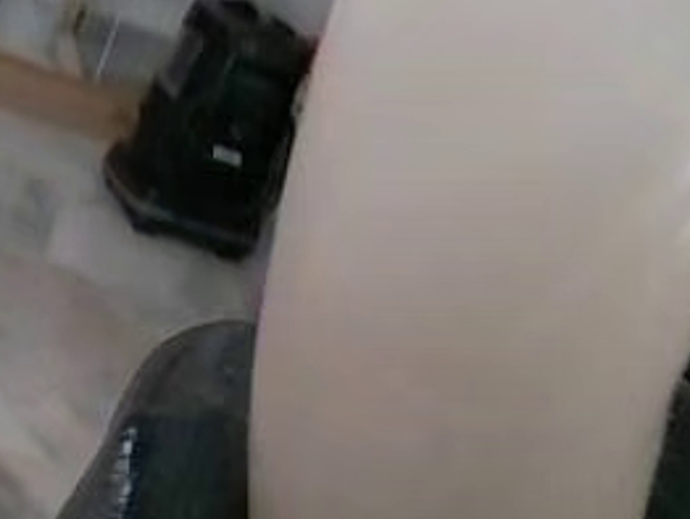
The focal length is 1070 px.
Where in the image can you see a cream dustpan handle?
(546, 164)

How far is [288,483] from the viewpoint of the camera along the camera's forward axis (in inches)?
2.31

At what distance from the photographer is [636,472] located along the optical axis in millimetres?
59

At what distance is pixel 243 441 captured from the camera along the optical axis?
6.4 cm

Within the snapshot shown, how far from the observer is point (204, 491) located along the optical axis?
6.1cm

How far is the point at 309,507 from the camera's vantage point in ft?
0.19
